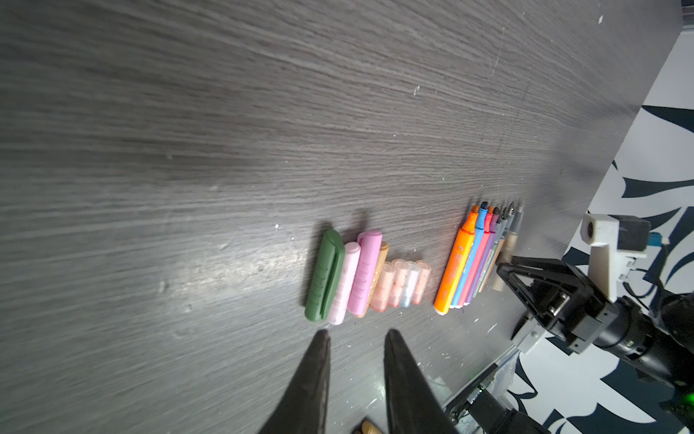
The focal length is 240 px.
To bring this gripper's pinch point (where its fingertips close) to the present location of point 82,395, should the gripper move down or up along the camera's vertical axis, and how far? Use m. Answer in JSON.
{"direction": "down", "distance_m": 0.028}

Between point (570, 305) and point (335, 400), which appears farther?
point (570, 305)

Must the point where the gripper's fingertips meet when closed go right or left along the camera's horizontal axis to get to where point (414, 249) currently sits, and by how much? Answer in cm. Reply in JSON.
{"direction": "right", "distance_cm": 5.3}

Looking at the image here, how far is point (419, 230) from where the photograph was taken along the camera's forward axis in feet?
0.684

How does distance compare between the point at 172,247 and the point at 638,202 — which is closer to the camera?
the point at 172,247

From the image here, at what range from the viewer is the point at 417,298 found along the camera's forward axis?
0.224m

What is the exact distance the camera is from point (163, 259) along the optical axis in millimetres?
107

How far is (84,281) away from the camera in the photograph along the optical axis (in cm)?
9.4

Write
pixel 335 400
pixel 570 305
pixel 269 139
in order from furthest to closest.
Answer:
pixel 570 305, pixel 335 400, pixel 269 139

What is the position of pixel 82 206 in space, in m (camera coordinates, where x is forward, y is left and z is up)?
(0.086, 0.097, 0.000)

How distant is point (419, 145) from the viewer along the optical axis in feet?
0.558

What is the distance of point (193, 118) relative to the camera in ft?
0.308

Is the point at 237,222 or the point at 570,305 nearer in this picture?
the point at 237,222

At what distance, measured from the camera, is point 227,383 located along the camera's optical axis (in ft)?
0.504

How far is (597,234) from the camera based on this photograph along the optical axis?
26.9cm

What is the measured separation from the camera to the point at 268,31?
0.319 ft

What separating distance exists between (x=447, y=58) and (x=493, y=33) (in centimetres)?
4.8

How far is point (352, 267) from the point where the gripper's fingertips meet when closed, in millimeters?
67

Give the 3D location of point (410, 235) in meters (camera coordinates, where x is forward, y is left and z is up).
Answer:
(0.205, -0.046, -0.023)

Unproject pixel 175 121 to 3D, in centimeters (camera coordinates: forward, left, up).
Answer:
(9.1, 6.8, 3.0)

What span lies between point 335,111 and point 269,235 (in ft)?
0.233

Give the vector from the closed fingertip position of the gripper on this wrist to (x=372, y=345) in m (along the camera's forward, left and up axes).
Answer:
(0.143, -0.017, -0.076)

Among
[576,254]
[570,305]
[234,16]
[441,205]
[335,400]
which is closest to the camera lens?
[234,16]

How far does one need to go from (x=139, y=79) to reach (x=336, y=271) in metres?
0.118

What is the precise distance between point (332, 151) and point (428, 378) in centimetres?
38.3

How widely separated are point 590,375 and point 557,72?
30.53 inches

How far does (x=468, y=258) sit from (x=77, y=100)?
0.282 metres
